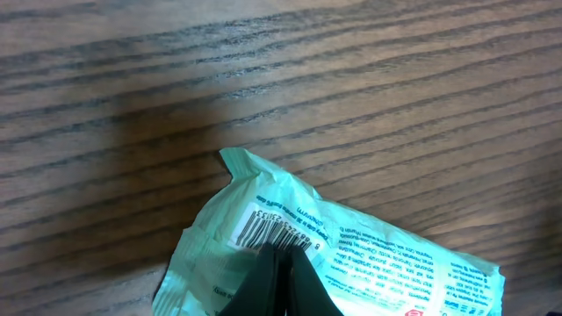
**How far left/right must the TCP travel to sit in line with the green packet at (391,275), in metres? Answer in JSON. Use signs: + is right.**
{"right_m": 0.04}

